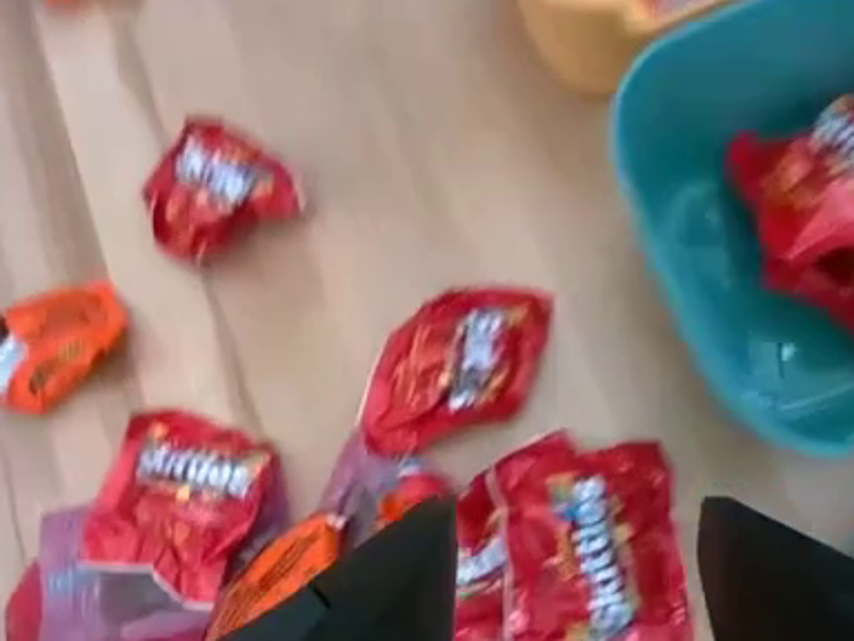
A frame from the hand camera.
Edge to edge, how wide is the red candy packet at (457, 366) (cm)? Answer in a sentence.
The span of the red candy packet at (457, 366) from edge to edge is 5.3 cm.

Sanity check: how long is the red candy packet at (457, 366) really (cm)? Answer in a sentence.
At full length, the red candy packet at (457, 366) measures close to 7.9 cm.

